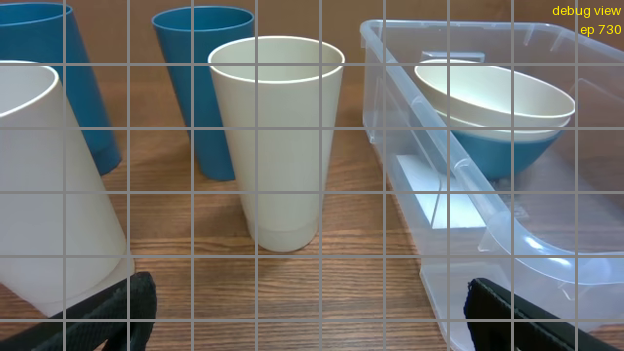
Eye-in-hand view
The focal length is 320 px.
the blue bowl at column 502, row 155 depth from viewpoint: 32 cm
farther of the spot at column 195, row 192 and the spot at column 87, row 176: the spot at column 195, row 192
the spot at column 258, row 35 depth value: 54 cm
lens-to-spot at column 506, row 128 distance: 29 cm
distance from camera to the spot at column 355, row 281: 27 cm
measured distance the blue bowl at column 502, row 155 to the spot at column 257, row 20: 42 cm
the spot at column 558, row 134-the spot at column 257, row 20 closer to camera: the spot at column 558, row 134
